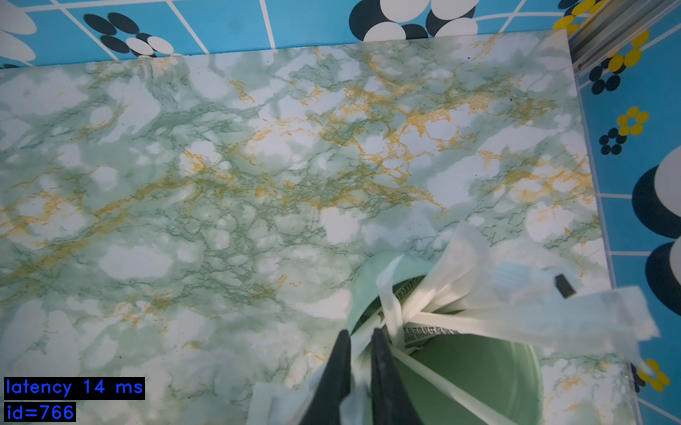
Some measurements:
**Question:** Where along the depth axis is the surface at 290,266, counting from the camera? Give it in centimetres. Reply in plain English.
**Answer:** The distance from the camera to the surface at 290,266 is 27.3 centimetres.

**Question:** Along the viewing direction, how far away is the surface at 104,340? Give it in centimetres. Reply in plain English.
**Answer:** The camera depth at the surface at 104,340 is 26.3 centimetres.

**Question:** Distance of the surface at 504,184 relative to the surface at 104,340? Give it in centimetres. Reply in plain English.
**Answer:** The distance from the surface at 104,340 to the surface at 504,184 is 48.7 centimetres.

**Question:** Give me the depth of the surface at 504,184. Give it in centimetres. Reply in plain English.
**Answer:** The depth of the surface at 504,184 is 28.8 centimetres.

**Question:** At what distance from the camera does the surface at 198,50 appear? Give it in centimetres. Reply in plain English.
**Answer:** The estimated depth of the surface at 198,50 from the camera is 30.0 centimetres.

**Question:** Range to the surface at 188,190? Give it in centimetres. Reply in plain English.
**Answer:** From where the picture was taken, the surface at 188,190 is about 28.3 centimetres away.

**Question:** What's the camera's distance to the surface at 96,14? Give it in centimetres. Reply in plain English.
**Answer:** The estimated depth of the surface at 96,14 from the camera is 25.7 centimetres.

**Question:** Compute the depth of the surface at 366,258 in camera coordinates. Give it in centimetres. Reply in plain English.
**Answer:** From where the picture was taken, the surface at 366,258 is about 27.5 centimetres away.

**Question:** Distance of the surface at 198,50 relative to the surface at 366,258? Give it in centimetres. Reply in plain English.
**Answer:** Straight-line distance, the surface at 366,258 to the surface at 198,50: 32.2 centimetres.

